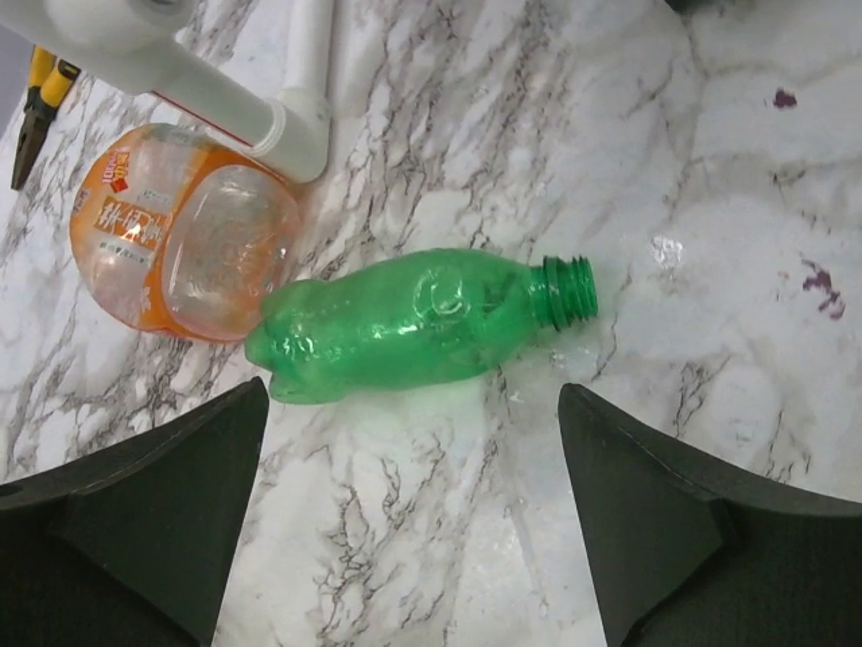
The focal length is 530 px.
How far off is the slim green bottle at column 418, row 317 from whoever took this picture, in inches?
Approximately 8.5 inches.

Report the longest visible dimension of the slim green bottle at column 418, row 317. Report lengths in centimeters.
About 16.0 centimeters, I think.

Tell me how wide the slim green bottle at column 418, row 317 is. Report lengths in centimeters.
Best guess: 5.7 centimeters.

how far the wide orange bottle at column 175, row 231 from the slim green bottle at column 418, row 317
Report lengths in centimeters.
My estimate is 13.6 centimeters.

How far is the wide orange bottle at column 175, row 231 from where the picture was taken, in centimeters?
Estimated at 25.9 centimeters.

